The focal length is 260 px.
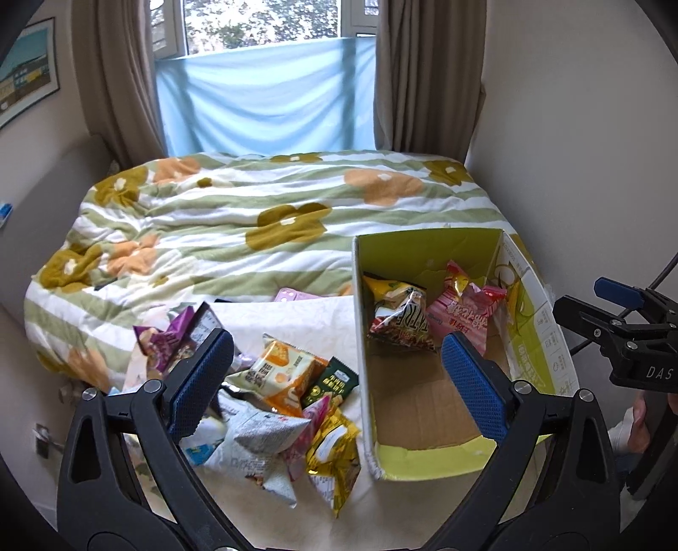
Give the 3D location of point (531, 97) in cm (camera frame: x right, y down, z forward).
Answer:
(71.5, -60.7, 62.2)

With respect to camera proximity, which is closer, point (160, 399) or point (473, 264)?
point (160, 399)

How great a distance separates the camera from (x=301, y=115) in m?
1.195

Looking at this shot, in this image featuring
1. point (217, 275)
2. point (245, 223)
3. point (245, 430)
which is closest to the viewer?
point (245, 430)

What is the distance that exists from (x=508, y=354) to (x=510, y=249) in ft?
0.528

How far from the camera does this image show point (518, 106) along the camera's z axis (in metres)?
0.717

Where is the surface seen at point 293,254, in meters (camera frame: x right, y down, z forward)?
(-0.129, -0.019, 0.739)

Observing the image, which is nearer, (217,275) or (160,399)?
(160,399)

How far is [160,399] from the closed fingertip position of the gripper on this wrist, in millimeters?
91

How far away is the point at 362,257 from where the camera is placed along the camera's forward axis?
0.376 m

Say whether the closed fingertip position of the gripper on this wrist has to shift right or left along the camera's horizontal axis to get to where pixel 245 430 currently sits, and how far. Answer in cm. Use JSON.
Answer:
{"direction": "left", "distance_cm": 9.0}

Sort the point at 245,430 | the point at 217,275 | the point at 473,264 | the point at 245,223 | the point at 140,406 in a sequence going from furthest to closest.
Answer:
the point at 245,223
the point at 217,275
the point at 473,264
the point at 245,430
the point at 140,406

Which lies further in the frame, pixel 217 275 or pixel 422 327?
pixel 217 275

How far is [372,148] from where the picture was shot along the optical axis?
4.489 feet

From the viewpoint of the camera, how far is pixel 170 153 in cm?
118.0

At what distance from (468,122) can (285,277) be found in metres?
1.174

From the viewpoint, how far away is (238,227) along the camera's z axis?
85.2 cm

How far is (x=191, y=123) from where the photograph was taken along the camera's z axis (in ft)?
3.630

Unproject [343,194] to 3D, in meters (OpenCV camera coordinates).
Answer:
(0.017, -0.237, 0.912)

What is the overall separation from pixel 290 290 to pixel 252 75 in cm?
109.2

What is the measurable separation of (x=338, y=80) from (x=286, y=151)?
0.481 metres

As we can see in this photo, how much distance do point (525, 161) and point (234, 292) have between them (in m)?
1.130

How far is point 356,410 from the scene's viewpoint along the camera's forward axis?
0.309 m

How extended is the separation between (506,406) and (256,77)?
1.433 meters

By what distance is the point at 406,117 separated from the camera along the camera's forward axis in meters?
1.107

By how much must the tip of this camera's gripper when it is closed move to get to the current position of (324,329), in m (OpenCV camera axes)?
(-0.022, 0.074, 0.270)

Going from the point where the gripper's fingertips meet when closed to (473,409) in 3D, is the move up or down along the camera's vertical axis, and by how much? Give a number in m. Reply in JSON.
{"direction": "down", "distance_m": 0.023}
